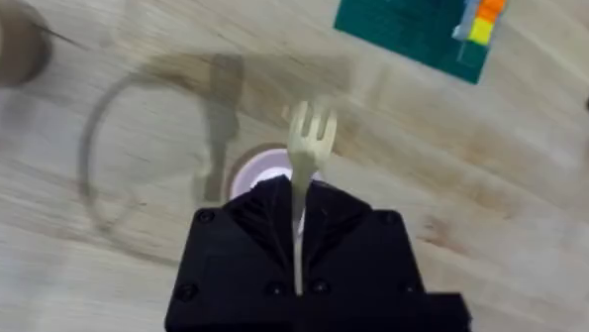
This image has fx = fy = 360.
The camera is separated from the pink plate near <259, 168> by 29.5 centimeters.
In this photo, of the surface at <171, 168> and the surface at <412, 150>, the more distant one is the surface at <412, 150>.
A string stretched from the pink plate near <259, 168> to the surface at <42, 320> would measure 19.9 centimeters.
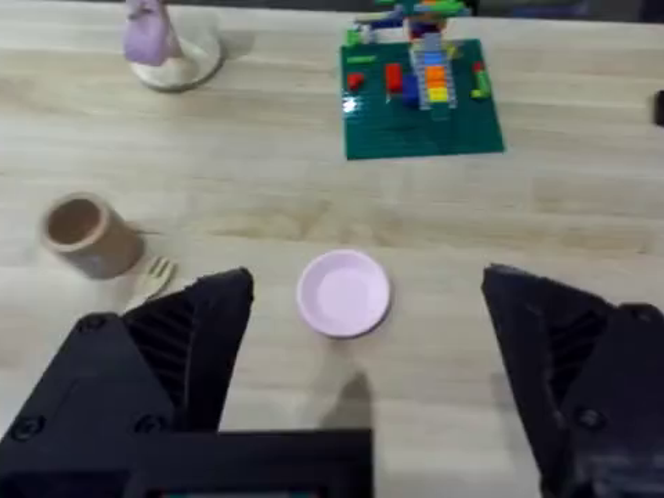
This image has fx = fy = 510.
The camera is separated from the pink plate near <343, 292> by 44.0 centimeters.
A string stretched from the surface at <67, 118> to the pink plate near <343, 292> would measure 36.3 centimeters.
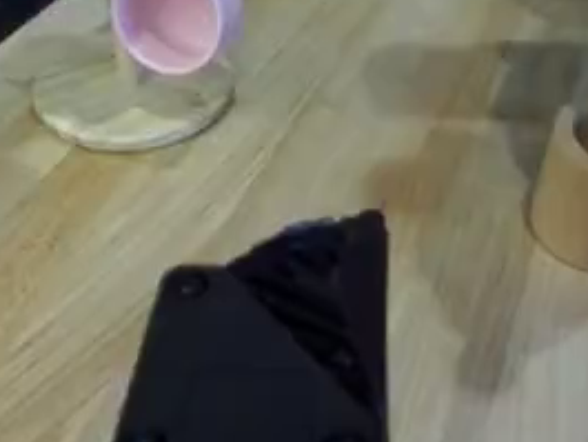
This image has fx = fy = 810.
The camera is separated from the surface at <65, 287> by 35.3 centimeters.
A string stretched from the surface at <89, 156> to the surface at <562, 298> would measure 23.5 centimeters.
